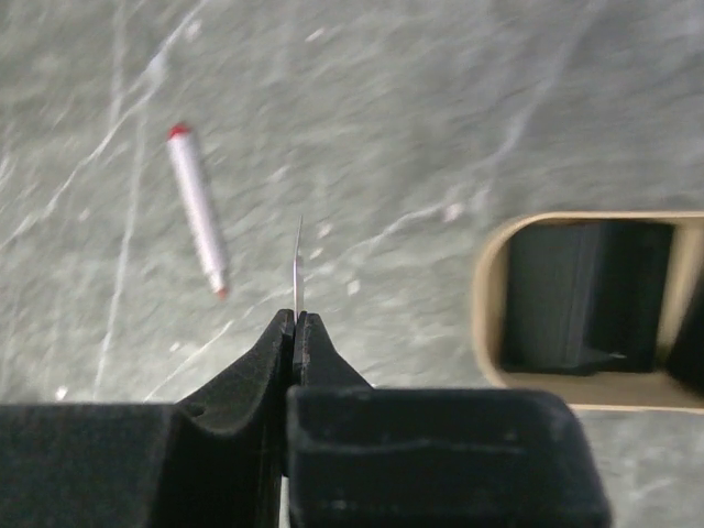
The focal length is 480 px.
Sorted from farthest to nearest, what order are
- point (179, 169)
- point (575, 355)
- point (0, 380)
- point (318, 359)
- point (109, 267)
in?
point (0, 380), point (109, 267), point (179, 169), point (575, 355), point (318, 359)

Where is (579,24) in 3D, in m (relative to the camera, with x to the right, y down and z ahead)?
(0.124, -0.131, 0.268)

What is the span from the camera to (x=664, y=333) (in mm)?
283

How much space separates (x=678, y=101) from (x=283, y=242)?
23.5 centimetres

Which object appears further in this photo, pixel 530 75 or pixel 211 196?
pixel 211 196

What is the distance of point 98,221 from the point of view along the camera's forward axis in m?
0.310

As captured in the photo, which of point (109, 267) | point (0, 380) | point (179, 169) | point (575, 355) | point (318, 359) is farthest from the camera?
point (0, 380)

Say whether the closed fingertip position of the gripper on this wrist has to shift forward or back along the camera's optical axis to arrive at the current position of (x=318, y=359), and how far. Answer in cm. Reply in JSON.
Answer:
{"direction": "back", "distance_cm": 4.4}

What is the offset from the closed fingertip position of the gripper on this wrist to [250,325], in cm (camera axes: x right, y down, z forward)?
(-5.1, 2.2, 16.1)

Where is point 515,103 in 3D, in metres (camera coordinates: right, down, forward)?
(0.092, -0.091, 0.277)

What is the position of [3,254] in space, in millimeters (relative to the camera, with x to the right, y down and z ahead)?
(-247, -7, 320)

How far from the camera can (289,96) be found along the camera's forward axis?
287 mm

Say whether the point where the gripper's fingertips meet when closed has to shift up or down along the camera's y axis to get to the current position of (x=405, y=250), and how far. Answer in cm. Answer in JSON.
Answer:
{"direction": "up", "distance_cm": 2.6}

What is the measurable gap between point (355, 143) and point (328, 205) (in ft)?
0.133

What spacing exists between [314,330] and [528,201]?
0.200 m

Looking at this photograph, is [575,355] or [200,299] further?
[200,299]

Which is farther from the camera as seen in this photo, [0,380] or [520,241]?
[0,380]

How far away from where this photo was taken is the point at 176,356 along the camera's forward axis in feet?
1.042

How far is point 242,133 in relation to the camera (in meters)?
0.293

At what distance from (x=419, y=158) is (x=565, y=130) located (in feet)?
0.270

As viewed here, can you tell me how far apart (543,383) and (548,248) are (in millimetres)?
73

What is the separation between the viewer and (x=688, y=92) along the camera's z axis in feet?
0.881

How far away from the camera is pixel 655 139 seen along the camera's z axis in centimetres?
27.3

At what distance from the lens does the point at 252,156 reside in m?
0.294

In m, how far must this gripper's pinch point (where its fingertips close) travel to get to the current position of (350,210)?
0.154

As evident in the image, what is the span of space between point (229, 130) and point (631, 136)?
23.3 cm

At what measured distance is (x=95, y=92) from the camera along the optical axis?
0.298 metres
